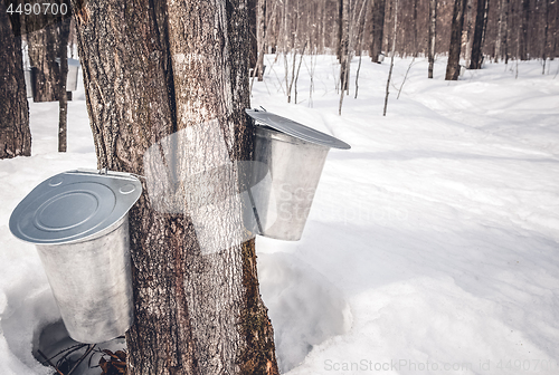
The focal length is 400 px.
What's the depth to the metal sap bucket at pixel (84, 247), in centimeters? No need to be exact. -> Approximately 84 centimeters.
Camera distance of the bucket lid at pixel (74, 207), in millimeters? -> Roughly 856 millimeters.
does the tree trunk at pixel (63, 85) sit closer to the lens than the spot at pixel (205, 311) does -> No.
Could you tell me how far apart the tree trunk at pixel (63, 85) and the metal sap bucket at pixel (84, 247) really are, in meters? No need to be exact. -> Close to 1.97 meters.
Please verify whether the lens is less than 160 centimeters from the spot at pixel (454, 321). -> Yes.
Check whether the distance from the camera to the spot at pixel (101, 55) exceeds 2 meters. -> No.
